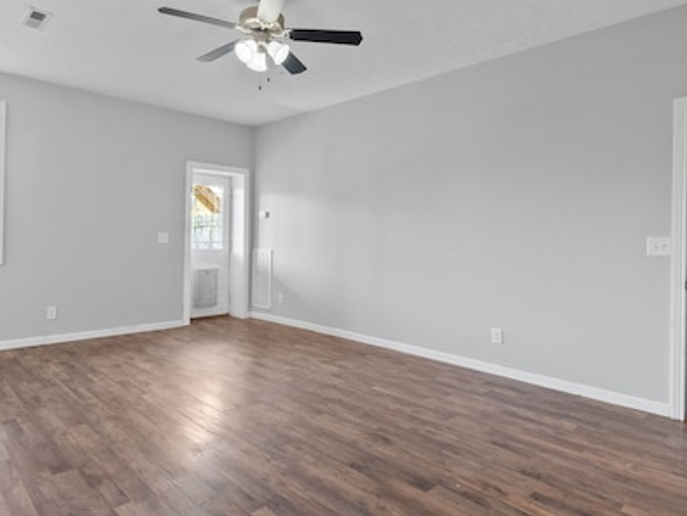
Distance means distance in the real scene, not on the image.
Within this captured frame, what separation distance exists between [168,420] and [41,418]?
0.83 metres

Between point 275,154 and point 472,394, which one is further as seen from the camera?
point 275,154

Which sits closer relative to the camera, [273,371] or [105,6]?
[105,6]

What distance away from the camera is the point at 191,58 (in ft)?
13.1

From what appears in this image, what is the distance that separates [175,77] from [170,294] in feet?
9.00

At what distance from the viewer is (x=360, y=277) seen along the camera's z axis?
538cm

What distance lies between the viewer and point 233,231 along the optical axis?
22.3 ft

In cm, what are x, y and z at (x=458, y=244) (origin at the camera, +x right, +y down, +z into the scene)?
(109, -15, 455)

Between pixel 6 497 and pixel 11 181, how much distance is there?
142 inches

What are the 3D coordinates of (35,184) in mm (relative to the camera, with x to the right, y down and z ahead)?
(-3330, -796, 4606)

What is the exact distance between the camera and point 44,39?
11.6ft

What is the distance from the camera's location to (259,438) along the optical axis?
280 cm

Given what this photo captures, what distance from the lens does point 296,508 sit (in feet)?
6.97

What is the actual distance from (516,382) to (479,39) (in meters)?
2.88

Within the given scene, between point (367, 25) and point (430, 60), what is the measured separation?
3.20ft

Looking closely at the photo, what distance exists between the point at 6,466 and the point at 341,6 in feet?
11.3

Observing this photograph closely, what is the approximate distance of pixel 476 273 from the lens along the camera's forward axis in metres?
4.43

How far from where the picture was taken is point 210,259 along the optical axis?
21.8 feet

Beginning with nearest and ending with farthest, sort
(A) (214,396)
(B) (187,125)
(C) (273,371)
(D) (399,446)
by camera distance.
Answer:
1. (D) (399,446)
2. (A) (214,396)
3. (C) (273,371)
4. (B) (187,125)

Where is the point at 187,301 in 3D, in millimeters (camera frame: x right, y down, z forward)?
(-2100, 570, 5989)

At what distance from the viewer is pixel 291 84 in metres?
4.79

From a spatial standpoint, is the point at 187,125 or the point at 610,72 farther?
the point at 187,125

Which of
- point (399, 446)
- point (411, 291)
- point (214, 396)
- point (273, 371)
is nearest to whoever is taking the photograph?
point (399, 446)
